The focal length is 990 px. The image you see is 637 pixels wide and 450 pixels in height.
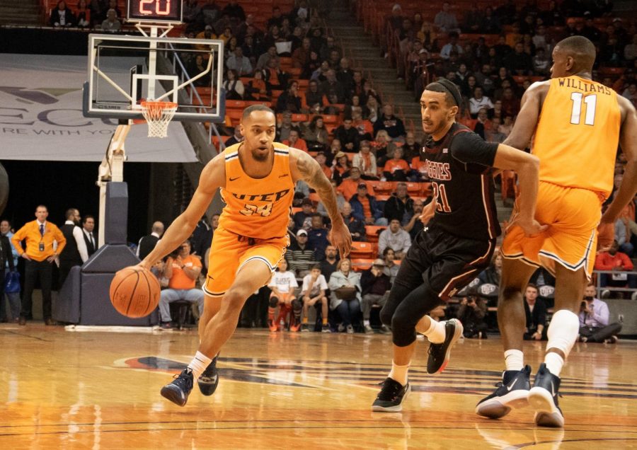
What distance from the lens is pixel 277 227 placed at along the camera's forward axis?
21.1 ft

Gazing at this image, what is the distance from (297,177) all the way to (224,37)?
50.7 feet

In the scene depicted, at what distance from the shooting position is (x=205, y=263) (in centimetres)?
1573

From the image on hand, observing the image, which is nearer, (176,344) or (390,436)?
(390,436)

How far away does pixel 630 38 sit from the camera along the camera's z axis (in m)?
23.5

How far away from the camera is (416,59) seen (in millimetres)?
22531

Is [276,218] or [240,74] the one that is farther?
[240,74]

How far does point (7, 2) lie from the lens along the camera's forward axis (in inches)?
858

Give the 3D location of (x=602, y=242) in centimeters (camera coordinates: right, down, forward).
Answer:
(172, 11, 598)

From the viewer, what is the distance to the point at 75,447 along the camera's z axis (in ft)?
14.4

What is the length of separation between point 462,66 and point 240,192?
16179 millimetres

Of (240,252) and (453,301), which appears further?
(453,301)

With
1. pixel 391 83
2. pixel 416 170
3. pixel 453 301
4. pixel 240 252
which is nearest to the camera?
pixel 240 252

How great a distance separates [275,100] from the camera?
20.4 meters

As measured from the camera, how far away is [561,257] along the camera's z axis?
18.4 feet

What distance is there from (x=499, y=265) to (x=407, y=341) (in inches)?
411

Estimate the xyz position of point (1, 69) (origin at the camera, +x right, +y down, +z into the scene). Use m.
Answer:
(-6.05, -2.97, 18.84)

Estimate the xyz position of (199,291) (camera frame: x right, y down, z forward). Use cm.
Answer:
(-186, 104, 1538)

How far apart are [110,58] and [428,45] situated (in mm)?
7870

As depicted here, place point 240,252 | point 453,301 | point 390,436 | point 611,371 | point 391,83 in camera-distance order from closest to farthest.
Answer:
point 390,436 → point 240,252 → point 611,371 → point 453,301 → point 391,83

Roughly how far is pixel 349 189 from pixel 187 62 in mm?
4297

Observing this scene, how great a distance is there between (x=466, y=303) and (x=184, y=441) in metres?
11.5

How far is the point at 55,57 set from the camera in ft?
63.3
